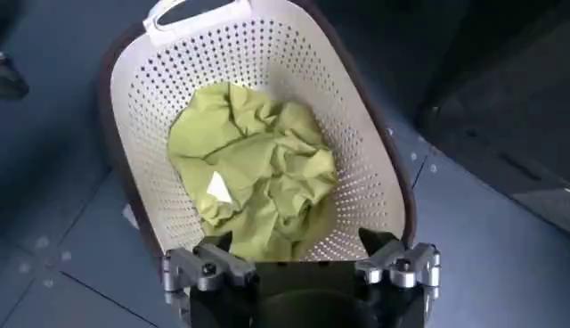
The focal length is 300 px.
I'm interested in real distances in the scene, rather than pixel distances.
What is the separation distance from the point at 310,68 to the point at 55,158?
18.89 inches

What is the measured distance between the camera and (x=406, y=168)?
591 mm

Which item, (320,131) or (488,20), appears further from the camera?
(488,20)

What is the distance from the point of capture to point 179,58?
431 mm

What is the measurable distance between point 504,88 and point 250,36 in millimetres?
371

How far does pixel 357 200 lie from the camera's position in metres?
0.450

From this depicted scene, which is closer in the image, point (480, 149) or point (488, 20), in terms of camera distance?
point (480, 149)

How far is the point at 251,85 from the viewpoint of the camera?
1.819 feet

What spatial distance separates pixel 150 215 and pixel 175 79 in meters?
0.240

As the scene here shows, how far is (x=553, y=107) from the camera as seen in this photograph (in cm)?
37.3

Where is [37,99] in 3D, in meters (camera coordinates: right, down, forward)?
(-0.461, -0.127, 0.543)

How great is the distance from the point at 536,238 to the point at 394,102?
38.9 centimetres

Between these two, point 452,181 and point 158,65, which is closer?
point 158,65

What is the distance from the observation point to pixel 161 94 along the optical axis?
18.44 inches

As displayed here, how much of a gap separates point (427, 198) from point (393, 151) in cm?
28.7

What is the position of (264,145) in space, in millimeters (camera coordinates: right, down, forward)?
(-34, -36, 482)

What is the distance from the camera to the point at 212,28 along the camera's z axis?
1.348ft

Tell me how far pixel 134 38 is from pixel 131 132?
11.8cm

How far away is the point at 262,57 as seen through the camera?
498 mm

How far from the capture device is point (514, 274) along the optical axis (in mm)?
560

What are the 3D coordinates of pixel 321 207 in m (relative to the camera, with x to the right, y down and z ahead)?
(0.061, 0.067, 0.499)
